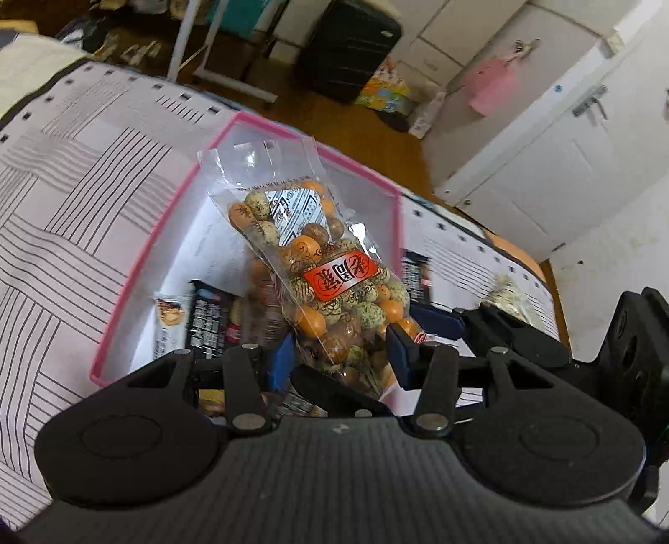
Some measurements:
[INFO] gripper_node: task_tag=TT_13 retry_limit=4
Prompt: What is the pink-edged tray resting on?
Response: The pink-edged tray is resting on the cloth-covered table.

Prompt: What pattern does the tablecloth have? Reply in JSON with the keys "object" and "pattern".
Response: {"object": "tablecloth", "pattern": "black lines on a white background"}

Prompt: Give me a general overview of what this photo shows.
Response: A black gripper is at a clear bag of round orange, brown and speckled green snacks, over a tray holding other packets. The tray sits on a table covered with a cloth. Behind the table are a wooden floor, a white door and some household clutter.

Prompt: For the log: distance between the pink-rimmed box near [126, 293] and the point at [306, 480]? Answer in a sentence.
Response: The actual distance between the pink-rimmed box near [126, 293] and the point at [306, 480] is close to 0.174 meters.

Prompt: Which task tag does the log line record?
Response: The log line records the task tag TT_13.

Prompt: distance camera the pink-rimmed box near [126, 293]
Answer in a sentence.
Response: Measured from the camera, the pink-rimmed box near [126, 293] is 0.162 meters away.

